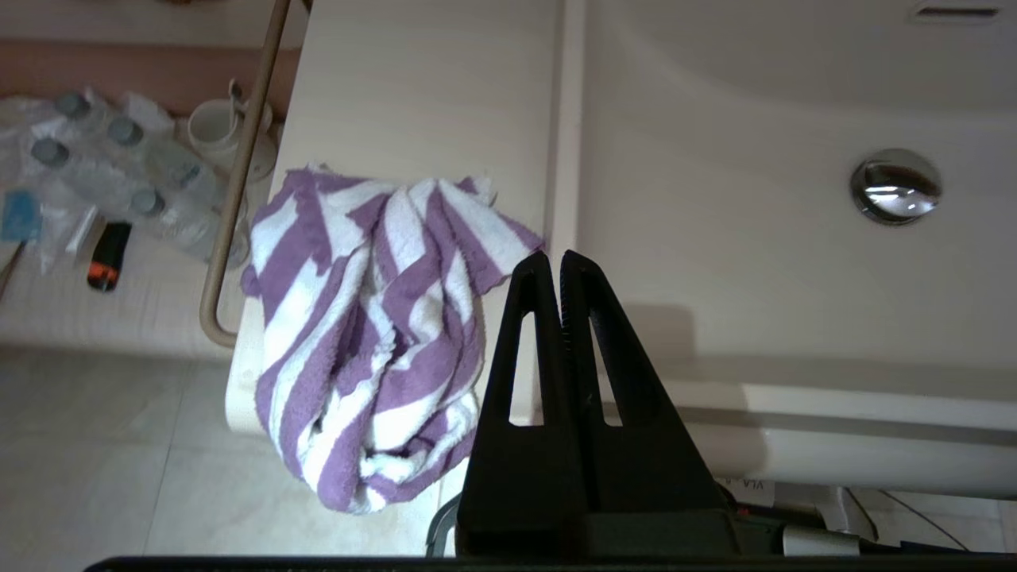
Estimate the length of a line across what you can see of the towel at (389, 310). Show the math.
Actual span ≈ 21.4 cm
Opposite edges: (376, 510), (398, 184)
Apparent span = √((398 - 376)² + (510 - 184)²) = 327 px
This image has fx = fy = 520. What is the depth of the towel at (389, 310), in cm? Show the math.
Depth = focal length · actual span / apparent span = 520 · 21.4 / 327 = 34.0 cm
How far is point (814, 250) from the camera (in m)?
0.435
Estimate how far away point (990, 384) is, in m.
0.392
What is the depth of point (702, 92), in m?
0.466
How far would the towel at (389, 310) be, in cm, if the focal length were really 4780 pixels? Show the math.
Depth = focal length · actual span / apparent span = 4780 · 21.4 / 327 = 312.8 cm
